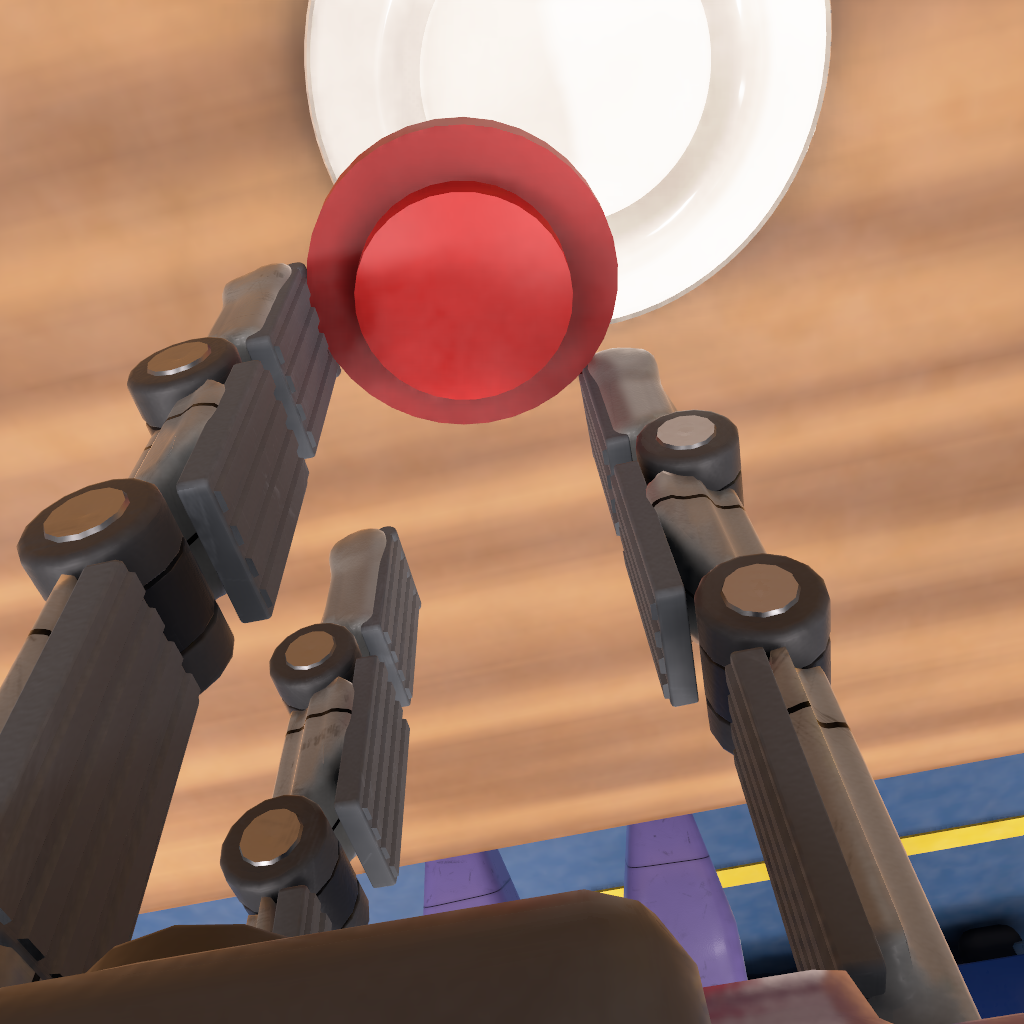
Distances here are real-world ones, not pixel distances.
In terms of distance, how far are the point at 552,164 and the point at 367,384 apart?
0.047 m

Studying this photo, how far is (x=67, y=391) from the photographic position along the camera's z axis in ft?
0.875

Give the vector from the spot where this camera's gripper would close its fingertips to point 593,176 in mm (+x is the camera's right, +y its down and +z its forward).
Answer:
(26, -81, 81)

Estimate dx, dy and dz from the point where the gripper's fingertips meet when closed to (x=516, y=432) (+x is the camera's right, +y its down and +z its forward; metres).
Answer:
(0.007, -0.020, 0.128)

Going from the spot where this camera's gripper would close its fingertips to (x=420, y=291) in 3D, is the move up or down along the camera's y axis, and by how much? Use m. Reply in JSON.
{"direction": "up", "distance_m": 0.030}

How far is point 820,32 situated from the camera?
8.30 inches

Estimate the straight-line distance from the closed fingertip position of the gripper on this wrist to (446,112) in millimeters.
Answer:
117

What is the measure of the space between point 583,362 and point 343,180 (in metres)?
0.049

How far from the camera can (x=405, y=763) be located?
0.155m

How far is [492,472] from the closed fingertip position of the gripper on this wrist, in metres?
0.136

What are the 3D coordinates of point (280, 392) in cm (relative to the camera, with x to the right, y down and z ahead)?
(-3.3, -1.7, 13.2)

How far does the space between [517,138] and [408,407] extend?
4.8 cm

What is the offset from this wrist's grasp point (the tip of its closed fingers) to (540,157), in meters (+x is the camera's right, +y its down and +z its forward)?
(0.010, -0.050, -0.014)

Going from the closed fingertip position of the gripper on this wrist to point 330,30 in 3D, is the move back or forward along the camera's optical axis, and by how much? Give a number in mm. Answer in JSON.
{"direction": "forward", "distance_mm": 51}

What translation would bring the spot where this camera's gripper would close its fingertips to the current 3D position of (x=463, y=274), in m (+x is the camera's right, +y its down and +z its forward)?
(-0.002, -0.032, -0.013)

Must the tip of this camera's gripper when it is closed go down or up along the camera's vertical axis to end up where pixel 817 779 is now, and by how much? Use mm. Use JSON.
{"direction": "down", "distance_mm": 28}

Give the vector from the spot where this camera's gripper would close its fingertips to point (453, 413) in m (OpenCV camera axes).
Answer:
(-0.005, -0.014, 0.010)

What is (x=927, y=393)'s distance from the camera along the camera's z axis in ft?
0.926

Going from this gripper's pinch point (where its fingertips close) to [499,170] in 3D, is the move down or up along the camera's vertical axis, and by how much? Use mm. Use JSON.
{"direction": "up", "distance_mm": 48}

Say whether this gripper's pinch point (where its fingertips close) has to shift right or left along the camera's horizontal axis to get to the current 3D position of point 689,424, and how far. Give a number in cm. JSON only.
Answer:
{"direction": "right", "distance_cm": 3.1}
